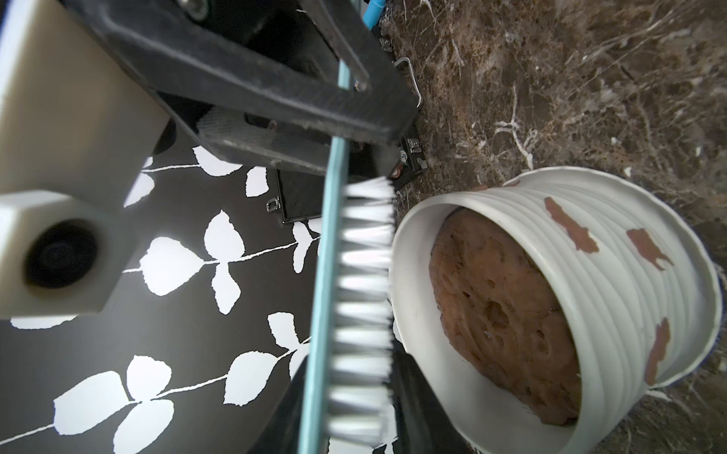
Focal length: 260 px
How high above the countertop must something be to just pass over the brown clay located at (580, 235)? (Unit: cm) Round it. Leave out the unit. 14
